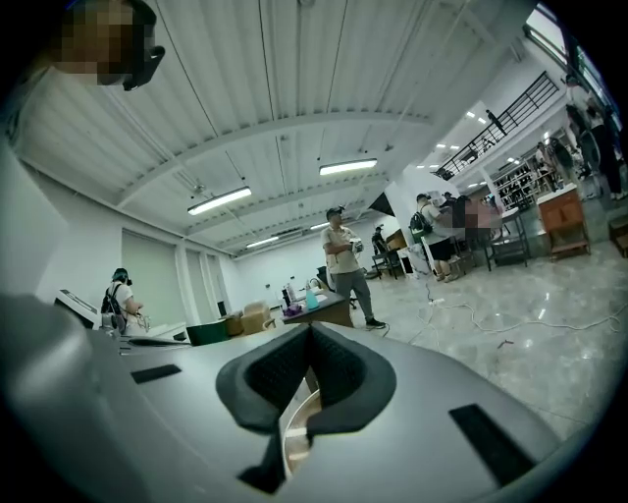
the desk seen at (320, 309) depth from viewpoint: 0.99 metres
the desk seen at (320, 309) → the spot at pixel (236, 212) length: 3.06 metres
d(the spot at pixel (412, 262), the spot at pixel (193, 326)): 4.72 metres
